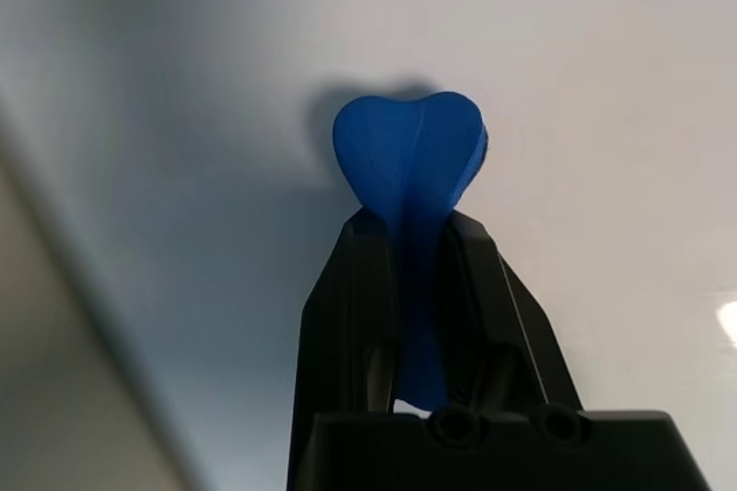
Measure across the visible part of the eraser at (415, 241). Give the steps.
True span ≈ 7.3 cm
Edges: (408, 101), (424, 407)
Span in the image = √((424 − 408)² + (407 − 101)²) = 306 px
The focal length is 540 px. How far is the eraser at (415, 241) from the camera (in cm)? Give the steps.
Depth = focal length × true span ÷ span in the image = 540 × 7.3 ÷ 306 = 12.9 cm
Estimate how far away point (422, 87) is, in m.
0.143
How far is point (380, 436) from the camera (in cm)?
6.4
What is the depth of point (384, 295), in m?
0.091
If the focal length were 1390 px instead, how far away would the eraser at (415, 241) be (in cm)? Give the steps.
Depth = focal length × true span ÷ span in the image = 1390 × 7.3 ÷ 306 = 33.2 cm
